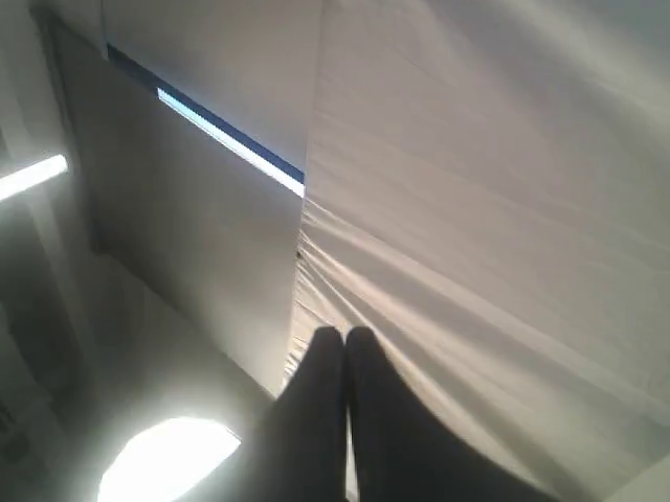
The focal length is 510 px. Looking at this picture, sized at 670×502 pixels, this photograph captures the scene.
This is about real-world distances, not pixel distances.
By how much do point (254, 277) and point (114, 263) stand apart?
1.85m

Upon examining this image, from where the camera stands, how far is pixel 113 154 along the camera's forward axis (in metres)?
3.26

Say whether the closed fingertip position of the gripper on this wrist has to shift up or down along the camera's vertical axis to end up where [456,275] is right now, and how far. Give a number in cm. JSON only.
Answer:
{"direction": "down", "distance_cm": 7.3}

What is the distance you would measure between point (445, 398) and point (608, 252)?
29.87 inches

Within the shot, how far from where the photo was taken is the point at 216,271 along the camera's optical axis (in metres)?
3.14

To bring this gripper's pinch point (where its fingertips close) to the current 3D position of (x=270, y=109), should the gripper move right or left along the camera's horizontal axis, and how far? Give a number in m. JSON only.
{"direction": "left", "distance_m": 0.255}

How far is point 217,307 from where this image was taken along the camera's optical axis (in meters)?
3.42

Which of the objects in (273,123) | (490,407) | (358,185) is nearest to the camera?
(358,185)

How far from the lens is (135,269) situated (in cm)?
412.0

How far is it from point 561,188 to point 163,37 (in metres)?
1.99

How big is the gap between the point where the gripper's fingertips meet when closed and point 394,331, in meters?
1.38

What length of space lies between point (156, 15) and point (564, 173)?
200.5 cm

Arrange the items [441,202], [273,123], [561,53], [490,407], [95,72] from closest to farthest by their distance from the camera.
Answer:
[561,53]
[441,202]
[490,407]
[273,123]
[95,72]

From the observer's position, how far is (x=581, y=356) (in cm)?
107.5

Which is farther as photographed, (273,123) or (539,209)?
(273,123)

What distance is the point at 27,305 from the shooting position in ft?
13.44

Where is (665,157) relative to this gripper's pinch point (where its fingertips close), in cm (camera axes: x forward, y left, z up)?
(63.9, -48.1, 13.8)

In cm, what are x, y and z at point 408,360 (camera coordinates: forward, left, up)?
(150.4, -21.8, -38.3)

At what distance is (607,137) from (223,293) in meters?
2.72

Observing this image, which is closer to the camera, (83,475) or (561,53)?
(561,53)

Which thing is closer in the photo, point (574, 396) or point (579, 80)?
point (579, 80)

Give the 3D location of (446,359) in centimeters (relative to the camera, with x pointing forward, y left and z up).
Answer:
(138.2, -30.1, -34.9)

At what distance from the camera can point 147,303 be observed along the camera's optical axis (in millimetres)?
4025

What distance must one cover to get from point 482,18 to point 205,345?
3371mm

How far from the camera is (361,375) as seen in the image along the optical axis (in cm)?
9.2

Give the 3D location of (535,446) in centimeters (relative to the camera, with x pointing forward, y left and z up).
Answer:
(134.8, -52.2, -56.3)

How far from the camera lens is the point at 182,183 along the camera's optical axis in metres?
2.84
